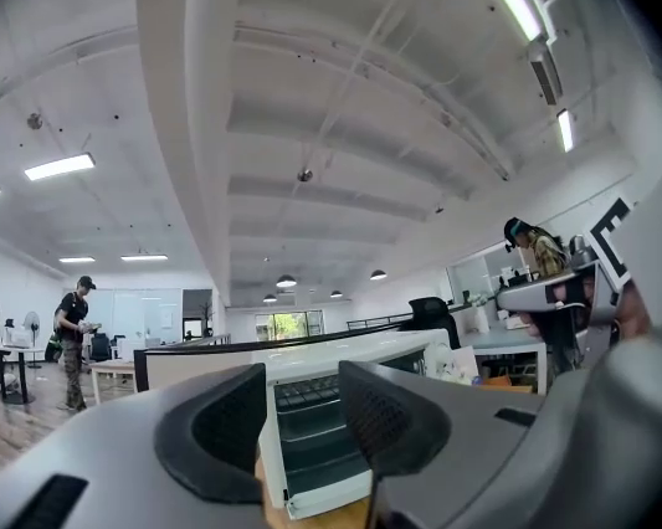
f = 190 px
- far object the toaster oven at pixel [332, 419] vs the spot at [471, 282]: spot at [471, 282]
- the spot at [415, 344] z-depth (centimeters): 34
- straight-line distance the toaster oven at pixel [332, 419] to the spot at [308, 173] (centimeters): 238
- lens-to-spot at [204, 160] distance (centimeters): 120
